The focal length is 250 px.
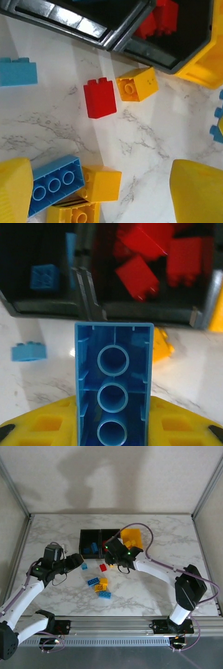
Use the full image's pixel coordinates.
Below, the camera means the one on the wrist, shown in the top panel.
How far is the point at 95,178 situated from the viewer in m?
0.254

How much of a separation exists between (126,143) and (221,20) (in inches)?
9.70

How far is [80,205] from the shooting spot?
25.3 centimetres

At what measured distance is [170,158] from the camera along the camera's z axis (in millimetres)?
394

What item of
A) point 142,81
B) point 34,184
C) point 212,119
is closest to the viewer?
point 34,184

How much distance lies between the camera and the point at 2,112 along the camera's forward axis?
0.218 meters

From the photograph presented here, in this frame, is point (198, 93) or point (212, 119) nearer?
point (198, 93)

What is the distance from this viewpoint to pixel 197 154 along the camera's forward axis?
448mm

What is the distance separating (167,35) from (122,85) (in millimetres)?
100

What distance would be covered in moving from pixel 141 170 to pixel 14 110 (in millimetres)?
199

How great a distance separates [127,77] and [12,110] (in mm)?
136

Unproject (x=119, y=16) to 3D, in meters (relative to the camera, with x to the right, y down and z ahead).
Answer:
(0.008, -0.094, 0.236)

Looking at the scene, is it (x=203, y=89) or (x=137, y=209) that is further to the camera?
(x=203, y=89)

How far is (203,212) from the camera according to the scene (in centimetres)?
7.0

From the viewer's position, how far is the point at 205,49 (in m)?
0.312

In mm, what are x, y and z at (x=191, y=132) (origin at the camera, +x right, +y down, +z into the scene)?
(137, 36, 431)

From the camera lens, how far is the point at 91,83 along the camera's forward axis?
271mm

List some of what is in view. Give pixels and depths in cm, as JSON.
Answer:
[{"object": "blue brick", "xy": [13, 71], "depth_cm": 19.1}, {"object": "red brick", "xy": [100, 98], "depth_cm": 27.3}, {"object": "yellow brick", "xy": [137, 84], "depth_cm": 28.9}]
